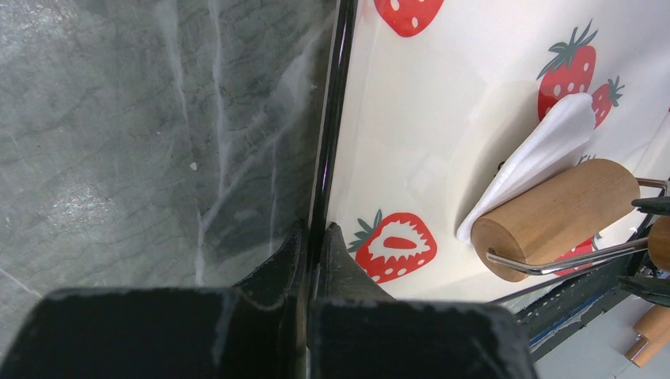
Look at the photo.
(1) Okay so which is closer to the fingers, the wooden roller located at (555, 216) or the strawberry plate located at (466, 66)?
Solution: Closer one's the strawberry plate.
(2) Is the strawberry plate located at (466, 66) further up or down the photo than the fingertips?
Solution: In the photo, the strawberry plate located at (466, 66) appears further up.
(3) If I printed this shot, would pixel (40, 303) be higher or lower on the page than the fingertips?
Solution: In the shot, pixel (40, 303) appears lower than the fingertips.
